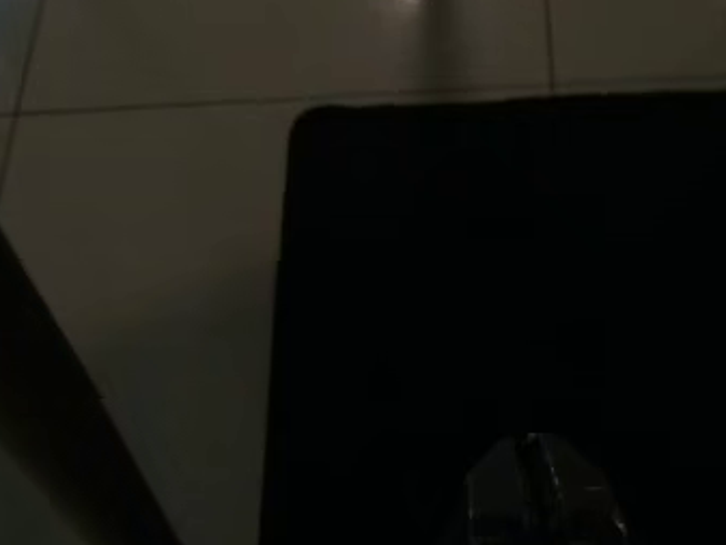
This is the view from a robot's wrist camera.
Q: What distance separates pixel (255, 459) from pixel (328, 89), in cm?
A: About 39.8 centimetres.
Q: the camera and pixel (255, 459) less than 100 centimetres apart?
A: Yes.
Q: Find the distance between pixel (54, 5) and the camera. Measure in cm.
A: About 103.5 centimetres.
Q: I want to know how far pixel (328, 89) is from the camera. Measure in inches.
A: About 36.2 inches.
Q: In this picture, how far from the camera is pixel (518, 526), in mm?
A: About 81 millimetres.
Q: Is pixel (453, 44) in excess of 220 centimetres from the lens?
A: No.
